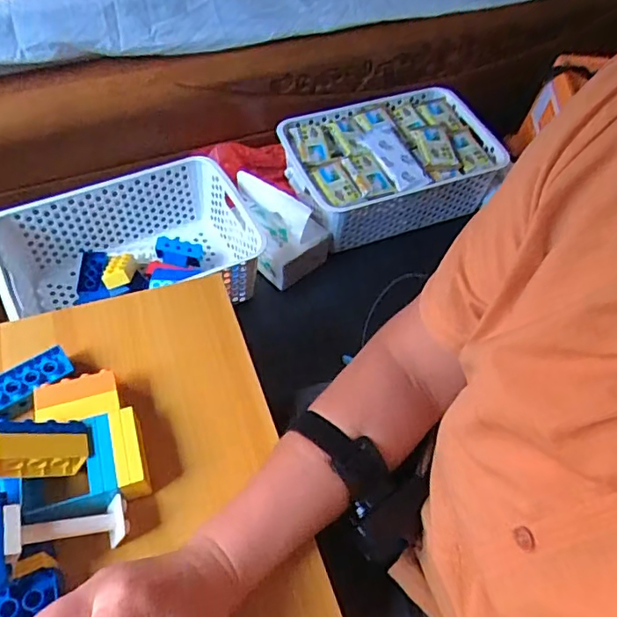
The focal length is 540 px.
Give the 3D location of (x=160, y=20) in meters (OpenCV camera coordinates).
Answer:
(-0.213, -0.415, 0.785)

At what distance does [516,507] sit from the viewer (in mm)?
299

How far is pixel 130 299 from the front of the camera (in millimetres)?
549

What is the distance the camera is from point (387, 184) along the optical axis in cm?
78.3

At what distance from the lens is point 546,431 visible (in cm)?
26.6

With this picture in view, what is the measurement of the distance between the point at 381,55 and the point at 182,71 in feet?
1.092

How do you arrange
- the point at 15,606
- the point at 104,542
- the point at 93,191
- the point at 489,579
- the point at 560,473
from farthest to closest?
the point at 93,191 > the point at 104,542 > the point at 15,606 > the point at 489,579 > the point at 560,473

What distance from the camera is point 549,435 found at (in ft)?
0.868

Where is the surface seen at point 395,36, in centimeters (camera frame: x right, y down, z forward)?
(14.5, -45.2, 90.5)

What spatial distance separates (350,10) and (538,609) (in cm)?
86.0

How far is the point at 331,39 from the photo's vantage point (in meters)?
0.868

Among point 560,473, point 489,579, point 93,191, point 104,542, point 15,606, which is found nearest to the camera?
point 560,473

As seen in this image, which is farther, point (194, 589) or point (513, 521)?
point (194, 589)

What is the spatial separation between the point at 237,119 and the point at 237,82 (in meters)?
0.061

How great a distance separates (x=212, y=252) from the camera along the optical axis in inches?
33.24

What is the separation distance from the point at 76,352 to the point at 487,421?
379 mm

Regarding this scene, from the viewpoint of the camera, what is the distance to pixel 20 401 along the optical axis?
45.5 centimetres

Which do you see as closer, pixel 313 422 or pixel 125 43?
pixel 313 422

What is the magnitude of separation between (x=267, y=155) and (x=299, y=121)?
8.0 cm

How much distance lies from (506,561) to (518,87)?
3.349 feet

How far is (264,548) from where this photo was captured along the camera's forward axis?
37.6 cm

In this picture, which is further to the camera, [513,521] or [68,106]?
[68,106]

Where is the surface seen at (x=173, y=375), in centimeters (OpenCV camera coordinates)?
(-12.6, 6.3, 50.7)
